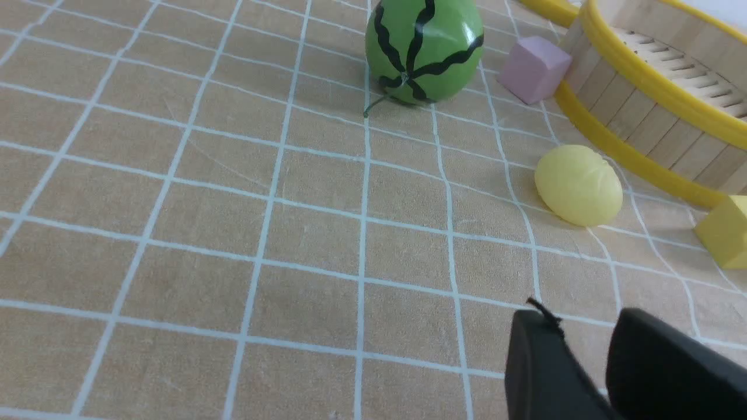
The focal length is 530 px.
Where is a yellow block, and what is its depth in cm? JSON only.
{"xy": [722, 228], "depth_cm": 34.5}
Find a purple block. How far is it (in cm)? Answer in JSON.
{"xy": [538, 63], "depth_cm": 38.6}
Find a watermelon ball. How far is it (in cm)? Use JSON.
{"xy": [423, 32], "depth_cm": 30.1}
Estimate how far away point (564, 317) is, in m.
0.266
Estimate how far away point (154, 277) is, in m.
0.210
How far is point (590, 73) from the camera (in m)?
0.394
